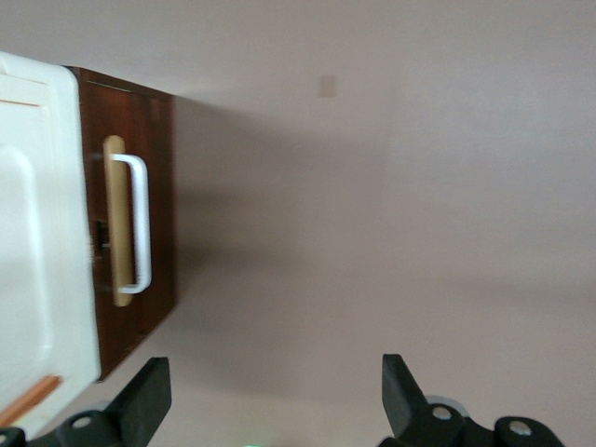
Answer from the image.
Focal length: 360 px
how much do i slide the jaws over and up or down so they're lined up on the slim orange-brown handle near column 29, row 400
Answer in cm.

Go 23.2 cm left and 12.8 cm down.

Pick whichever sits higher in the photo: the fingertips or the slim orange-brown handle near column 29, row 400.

In the photo, the fingertips appear higher than the slim orange-brown handle near column 29, row 400.

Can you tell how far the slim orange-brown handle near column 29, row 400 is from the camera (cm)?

Somewhere near 32.5 cm.

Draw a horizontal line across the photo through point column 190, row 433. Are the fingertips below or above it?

The fingertips appear above point column 190, row 433 in the photo.

